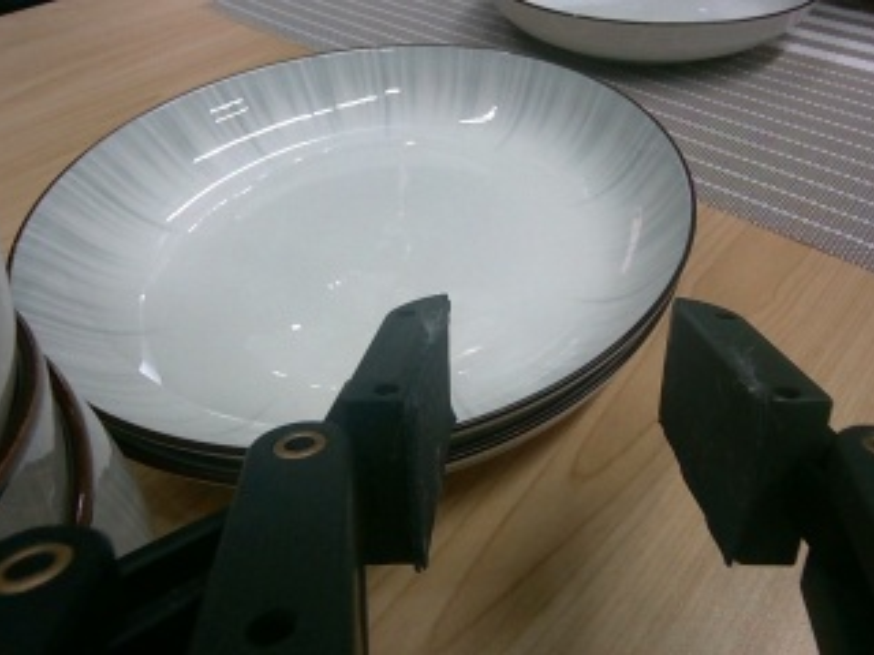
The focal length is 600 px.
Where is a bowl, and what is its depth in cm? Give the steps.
Location: (626, 31)
Edges: (525, 31), (785, 31)
Size in pixels = 785 - 525 = 260 px
True size ~ 12.3 cm
Distance from the camera = focal length * true size / size in pixels = 600 * 12.3 / 260 = 28.4 cm
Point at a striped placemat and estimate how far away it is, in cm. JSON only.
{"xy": [872, 135], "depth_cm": 25.0}
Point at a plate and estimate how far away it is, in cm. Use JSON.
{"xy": [359, 181], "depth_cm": 21.2}
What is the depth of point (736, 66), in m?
0.296
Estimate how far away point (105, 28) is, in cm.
35.7
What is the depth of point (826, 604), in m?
0.067
